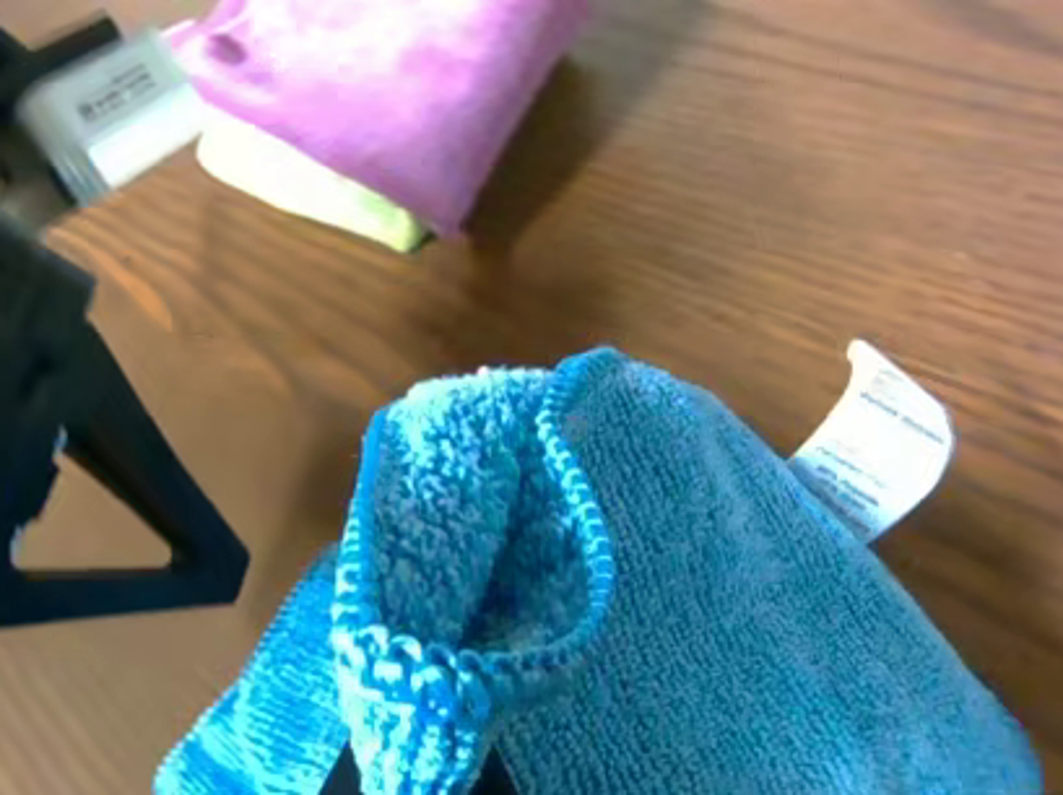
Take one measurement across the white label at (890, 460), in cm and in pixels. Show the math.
Physical size ≈ 3.2 cm
Edges: (832, 410), (928, 493)
Size in the image = √((928 - 832)² + (493 - 410)²) = 127 px
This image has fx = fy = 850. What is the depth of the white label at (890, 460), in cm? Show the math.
Depth = focal length · physical size / size in the image = 850 · 3.2 / 127 = 21.4 cm
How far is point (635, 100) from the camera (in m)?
0.327
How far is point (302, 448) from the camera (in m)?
0.298
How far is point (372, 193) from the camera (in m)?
0.320
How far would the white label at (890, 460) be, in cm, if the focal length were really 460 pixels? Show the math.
Depth = focal length · physical size / size in the image = 460 · 3.2 / 127 = 11.6 cm
